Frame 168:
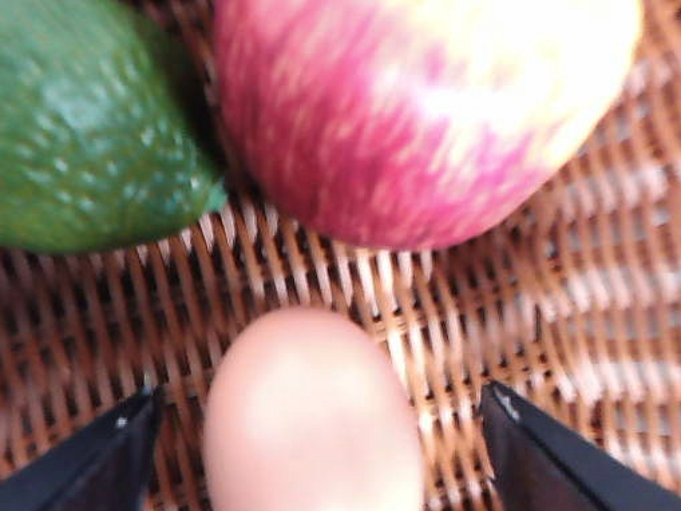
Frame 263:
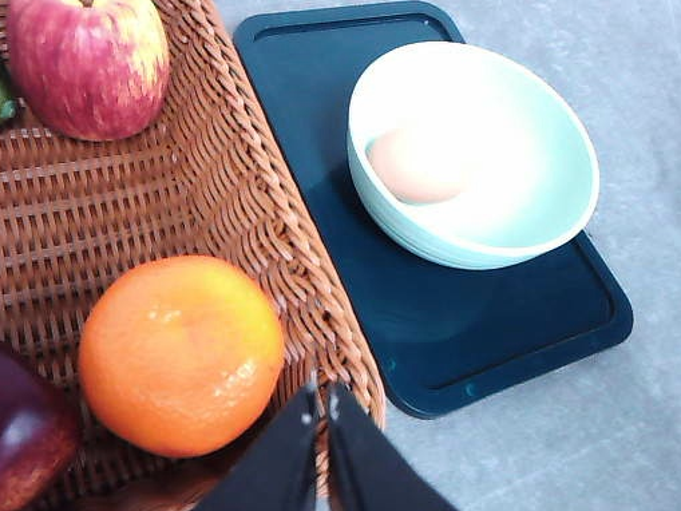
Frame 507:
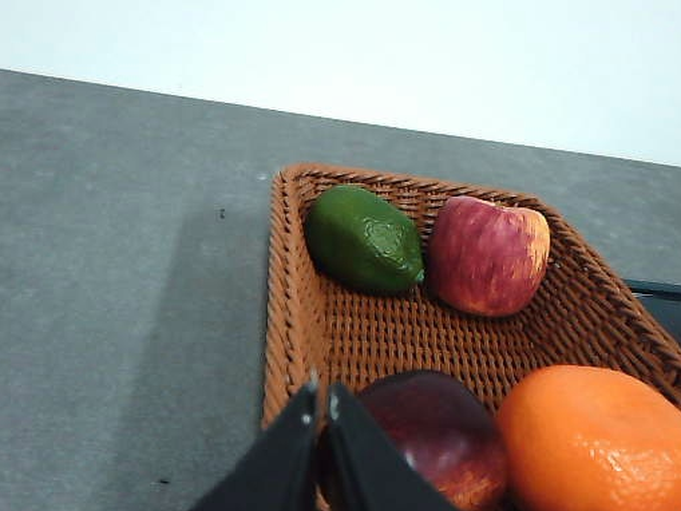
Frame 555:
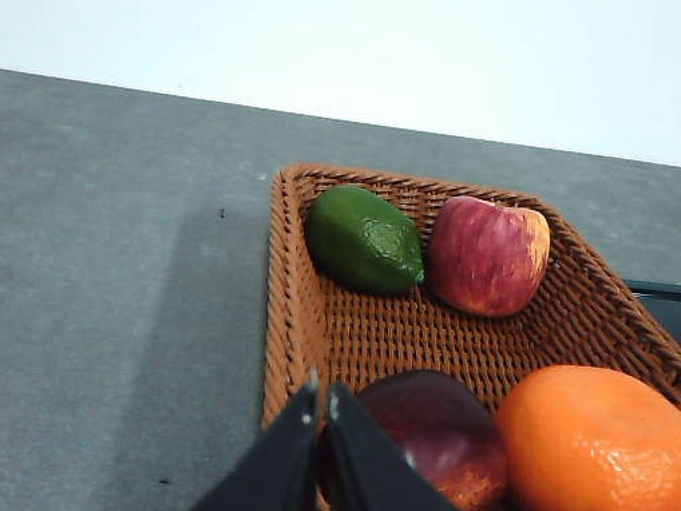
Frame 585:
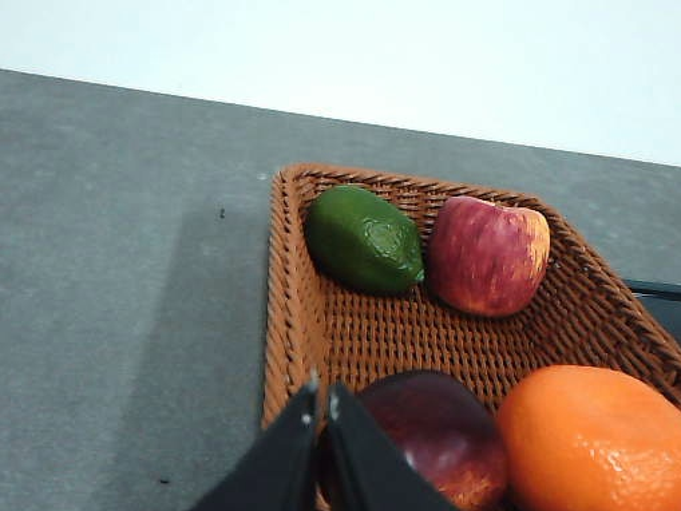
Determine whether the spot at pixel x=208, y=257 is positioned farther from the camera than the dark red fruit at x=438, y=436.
yep
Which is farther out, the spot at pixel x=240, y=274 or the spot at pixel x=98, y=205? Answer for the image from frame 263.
the spot at pixel x=98, y=205
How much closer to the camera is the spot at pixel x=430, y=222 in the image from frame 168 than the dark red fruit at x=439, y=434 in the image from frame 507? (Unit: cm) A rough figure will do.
11 centimetres
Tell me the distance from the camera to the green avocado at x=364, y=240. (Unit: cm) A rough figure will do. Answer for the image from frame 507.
36 centimetres
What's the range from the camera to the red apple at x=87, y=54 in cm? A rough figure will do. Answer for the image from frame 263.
26 centimetres
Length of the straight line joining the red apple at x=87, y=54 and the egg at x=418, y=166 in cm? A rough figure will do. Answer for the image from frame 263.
17 centimetres
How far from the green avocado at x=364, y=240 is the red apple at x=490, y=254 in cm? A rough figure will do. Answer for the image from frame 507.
7 centimetres
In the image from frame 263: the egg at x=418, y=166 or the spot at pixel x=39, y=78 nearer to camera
the spot at pixel x=39, y=78
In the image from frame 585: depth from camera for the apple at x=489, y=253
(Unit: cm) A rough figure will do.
34 centimetres
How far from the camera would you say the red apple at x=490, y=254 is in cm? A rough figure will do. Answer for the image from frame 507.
34 centimetres
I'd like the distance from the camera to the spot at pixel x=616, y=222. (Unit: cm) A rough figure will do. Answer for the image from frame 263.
40 centimetres
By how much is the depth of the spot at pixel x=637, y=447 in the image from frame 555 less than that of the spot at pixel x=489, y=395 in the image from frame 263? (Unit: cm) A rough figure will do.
9 centimetres
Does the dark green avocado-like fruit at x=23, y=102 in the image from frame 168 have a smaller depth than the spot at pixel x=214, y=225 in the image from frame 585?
yep
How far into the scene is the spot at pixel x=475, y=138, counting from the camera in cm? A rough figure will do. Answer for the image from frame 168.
9 centimetres
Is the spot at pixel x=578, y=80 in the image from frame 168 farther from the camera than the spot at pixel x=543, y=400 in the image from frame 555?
nope
